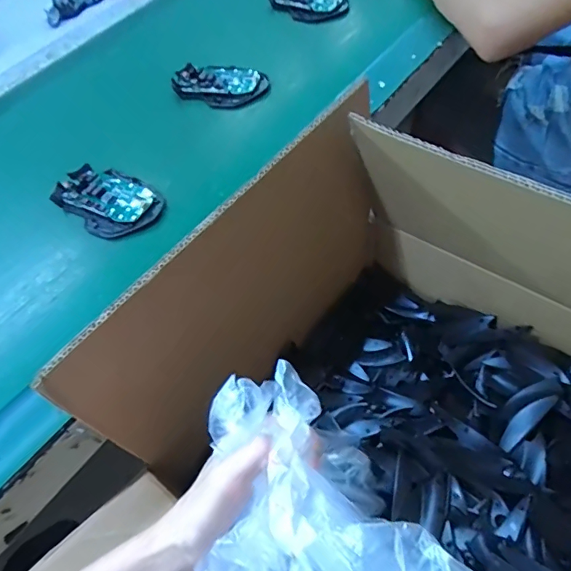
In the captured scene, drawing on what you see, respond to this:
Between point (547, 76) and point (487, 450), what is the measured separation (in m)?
0.592

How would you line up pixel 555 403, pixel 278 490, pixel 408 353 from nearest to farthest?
1. pixel 278 490
2. pixel 555 403
3. pixel 408 353

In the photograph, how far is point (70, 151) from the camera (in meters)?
0.702

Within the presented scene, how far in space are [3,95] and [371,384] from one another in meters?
0.607

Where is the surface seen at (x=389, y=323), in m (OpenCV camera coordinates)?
(0.125, 0.045, 0.541)

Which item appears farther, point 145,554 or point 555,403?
point 555,403

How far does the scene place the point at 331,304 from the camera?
55.6 centimetres

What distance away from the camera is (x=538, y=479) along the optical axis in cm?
40.4

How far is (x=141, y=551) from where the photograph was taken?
272mm

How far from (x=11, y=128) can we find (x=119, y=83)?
0.197 metres

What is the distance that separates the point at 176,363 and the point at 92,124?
51.5cm

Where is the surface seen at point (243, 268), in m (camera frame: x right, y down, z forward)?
(-0.037, -0.015, 0.403)

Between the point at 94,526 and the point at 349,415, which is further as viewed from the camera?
the point at 349,415

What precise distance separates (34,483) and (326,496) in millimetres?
216

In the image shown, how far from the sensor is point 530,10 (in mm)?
468

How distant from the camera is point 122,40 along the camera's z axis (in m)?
0.700

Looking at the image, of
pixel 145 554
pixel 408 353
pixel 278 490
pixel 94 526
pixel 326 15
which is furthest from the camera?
pixel 326 15

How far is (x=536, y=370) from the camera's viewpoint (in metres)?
0.455

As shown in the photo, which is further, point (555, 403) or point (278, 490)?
point (555, 403)

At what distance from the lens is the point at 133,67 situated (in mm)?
745

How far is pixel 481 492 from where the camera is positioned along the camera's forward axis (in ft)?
1.332

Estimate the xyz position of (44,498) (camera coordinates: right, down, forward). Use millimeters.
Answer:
(-182, 160, 341)

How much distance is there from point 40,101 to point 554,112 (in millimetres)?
749
